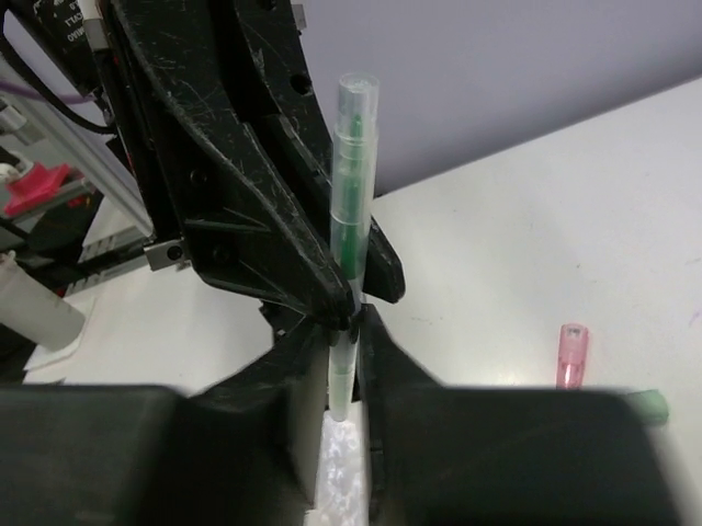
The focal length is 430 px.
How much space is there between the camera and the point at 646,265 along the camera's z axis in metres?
0.488

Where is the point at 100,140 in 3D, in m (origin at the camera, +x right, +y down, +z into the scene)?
(-0.382, -0.175, 0.625)

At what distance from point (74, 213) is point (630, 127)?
55.27 inches

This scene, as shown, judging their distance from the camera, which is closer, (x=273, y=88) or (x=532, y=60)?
(x=273, y=88)

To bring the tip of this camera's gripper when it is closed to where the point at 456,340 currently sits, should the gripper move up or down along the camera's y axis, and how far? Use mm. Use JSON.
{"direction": "down", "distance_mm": 76}

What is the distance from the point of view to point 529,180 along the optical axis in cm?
63.8

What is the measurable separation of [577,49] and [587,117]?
0.130 metres

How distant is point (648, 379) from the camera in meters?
0.412

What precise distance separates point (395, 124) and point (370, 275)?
24.25 inches

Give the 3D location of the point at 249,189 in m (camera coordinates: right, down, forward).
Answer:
(-0.032, -0.020, 0.123)

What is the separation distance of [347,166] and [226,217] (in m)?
0.064

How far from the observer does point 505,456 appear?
0.031 metres

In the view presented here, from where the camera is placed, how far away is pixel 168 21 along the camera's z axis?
130 mm

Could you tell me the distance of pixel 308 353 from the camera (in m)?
0.099

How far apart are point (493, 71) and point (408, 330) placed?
42.7 centimetres

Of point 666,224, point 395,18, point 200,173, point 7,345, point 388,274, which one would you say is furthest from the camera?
point 7,345

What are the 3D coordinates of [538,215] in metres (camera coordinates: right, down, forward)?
(0.244, -0.061, 0.590)

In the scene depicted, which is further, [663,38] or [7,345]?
[7,345]

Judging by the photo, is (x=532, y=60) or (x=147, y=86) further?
(x=532, y=60)

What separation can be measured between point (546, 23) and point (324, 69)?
13.20 inches

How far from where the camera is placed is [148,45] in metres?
0.126

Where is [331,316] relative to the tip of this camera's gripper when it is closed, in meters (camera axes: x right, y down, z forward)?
(-0.002, -0.003, -0.028)

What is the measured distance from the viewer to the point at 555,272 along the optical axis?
523 mm

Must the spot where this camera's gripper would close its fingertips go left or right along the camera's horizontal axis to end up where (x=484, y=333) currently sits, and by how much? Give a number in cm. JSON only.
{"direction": "right", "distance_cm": 15.0}

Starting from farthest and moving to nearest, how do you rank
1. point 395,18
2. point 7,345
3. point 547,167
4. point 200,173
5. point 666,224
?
1. point 7,345
2. point 547,167
3. point 395,18
4. point 666,224
5. point 200,173

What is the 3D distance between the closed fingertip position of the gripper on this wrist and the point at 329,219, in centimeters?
3.6

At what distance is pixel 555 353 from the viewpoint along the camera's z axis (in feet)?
1.505
